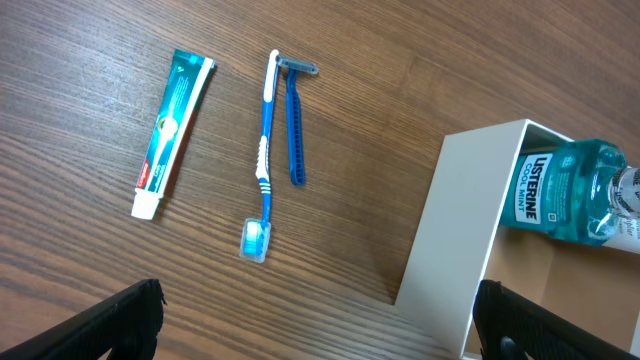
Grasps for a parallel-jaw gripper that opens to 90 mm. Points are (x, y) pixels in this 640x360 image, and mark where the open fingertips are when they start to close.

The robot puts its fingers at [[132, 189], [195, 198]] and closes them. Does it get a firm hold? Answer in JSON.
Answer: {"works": false, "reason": "off_balance"}

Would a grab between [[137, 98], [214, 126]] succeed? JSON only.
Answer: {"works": true}

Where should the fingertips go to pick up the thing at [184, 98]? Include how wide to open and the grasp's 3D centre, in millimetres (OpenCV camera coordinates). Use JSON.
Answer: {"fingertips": [[142, 127], [199, 141]], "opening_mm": 46, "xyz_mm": [-126, -39, 274]}

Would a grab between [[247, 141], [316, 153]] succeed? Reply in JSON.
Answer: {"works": true}

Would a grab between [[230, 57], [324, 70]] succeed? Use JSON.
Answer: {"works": false, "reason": "off_balance"}

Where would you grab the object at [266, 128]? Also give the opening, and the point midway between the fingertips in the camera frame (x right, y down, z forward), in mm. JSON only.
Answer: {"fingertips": [[232, 143], [326, 143]], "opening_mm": 87, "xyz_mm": [-36, -34, 298]}

